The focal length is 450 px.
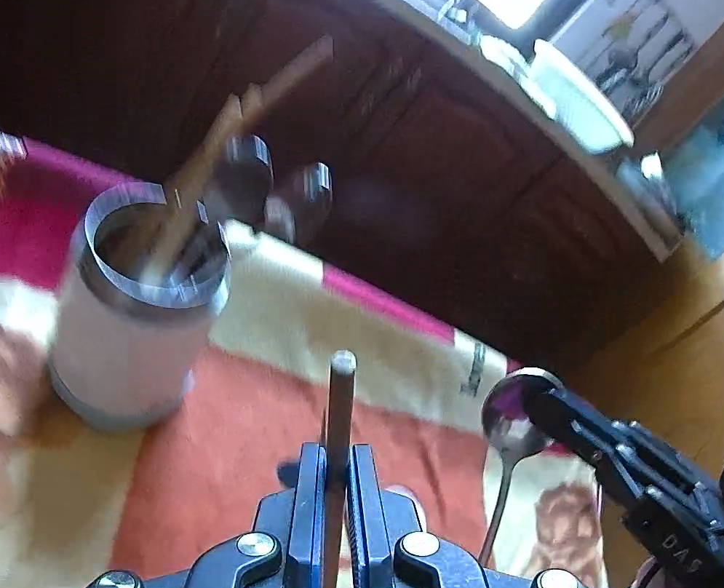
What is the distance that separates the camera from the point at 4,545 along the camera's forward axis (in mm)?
160

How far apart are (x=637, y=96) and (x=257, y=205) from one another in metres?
1.539

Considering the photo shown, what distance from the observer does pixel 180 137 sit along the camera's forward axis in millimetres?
951

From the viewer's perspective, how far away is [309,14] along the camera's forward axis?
777 mm

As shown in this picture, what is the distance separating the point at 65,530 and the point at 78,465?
0.144 ft

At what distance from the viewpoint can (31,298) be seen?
266 mm

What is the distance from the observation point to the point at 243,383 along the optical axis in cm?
33.8

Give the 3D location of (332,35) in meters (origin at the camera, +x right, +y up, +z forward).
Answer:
(-0.051, 0.532, 0.810)

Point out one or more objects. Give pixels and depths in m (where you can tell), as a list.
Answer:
- spoon (508,423): 0.190 m
- white holder cup (134,328): 0.195 m
- thin brown chopstick (341,386)

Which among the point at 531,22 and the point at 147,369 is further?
the point at 531,22

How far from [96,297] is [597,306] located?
137.4cm

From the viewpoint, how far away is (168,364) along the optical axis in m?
0.225

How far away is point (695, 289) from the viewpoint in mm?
1012

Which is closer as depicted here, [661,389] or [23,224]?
[23,224]

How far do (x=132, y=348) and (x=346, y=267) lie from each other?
3.340ft

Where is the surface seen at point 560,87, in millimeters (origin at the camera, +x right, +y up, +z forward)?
(494, 525, 960)

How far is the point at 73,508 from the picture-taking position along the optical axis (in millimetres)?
202

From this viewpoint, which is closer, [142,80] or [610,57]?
[142,80]
